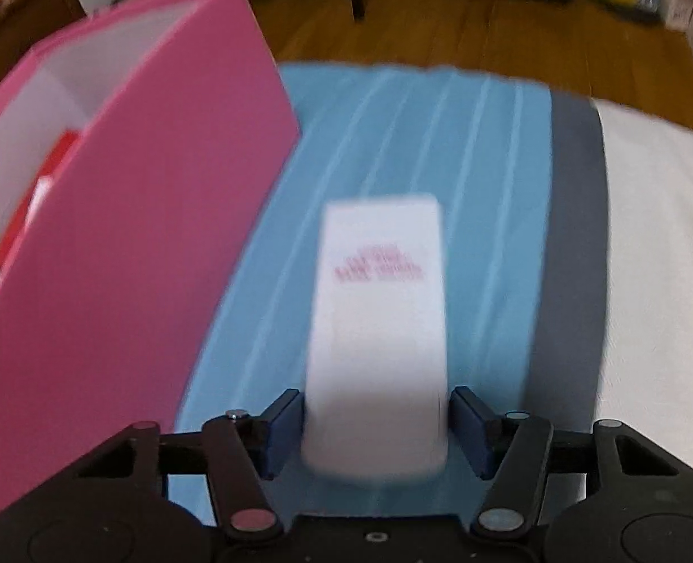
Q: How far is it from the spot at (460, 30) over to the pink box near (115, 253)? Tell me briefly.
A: It's about 1121 mm.
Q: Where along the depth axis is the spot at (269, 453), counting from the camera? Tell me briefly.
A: Close to 99 mm.
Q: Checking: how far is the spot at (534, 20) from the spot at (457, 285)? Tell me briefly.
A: Straight line: 1166 mm.
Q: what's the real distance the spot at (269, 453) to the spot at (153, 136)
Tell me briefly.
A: Around 128 mm.
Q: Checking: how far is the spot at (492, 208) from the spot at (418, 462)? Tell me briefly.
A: That's roughly 142 mm.
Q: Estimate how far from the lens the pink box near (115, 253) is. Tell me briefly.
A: Approximately 146 mm.
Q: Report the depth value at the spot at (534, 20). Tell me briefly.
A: About 950 mm from the camera.
